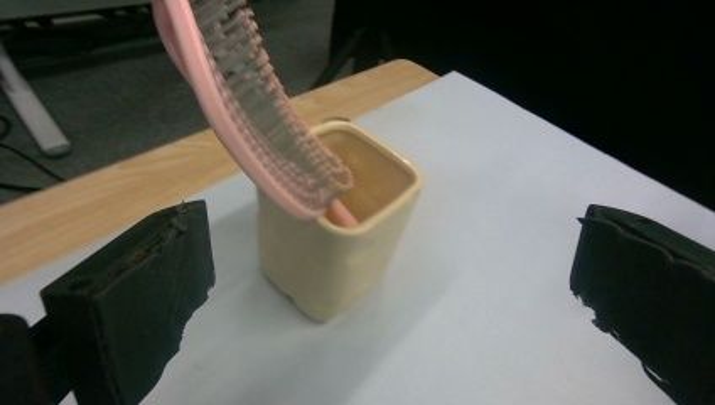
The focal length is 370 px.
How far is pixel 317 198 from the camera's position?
0.17 m

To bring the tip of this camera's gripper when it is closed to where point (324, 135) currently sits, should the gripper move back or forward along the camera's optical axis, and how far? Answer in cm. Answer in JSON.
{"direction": "forward", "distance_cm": 13.5}

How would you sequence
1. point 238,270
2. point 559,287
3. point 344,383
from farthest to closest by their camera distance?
point 559,287, point 238,270, point 344,383

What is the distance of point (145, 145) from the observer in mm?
1213

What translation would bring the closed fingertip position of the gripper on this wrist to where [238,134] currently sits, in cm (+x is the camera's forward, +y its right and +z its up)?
(1.1, -5.0, 3.1)

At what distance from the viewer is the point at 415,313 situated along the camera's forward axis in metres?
0.29

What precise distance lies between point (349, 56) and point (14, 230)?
53.68 inches

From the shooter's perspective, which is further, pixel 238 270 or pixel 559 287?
pixel 559 287

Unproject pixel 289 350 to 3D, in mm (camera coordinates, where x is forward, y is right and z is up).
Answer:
(250, -47, -101)

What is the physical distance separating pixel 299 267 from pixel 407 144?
0.822 feet

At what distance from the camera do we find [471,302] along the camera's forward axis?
0.991 feet

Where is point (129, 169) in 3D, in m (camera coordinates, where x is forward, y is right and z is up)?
(0.359, -0.225, 0.033)

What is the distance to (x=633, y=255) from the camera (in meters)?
0.07

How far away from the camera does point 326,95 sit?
0.51m

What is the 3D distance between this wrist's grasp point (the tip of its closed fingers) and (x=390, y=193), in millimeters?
142

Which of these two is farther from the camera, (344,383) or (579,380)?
(579,380)

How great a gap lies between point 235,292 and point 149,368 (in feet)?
0.70

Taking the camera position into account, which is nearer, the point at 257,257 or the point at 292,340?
the point at 292,340

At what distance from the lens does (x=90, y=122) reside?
4.081 ft

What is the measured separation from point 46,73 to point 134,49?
342 millimetres

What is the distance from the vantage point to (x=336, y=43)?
1.49 meters

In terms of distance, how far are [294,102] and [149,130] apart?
39.81 inches

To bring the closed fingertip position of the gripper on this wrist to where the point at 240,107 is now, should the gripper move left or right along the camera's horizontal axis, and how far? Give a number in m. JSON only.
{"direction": "left", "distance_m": 0.050}

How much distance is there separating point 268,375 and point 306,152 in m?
0.16

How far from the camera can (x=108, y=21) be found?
5.521 ft

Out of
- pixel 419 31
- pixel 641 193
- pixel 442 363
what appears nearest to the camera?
pixel 442 363

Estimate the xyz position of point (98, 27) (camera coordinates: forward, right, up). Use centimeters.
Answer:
(164.5, -117.3, 79.4)
